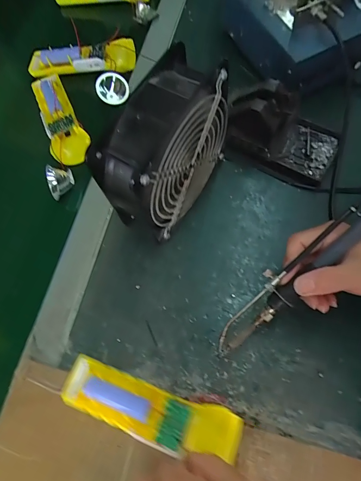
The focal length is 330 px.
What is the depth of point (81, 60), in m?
0.441
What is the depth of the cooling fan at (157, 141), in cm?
33.0
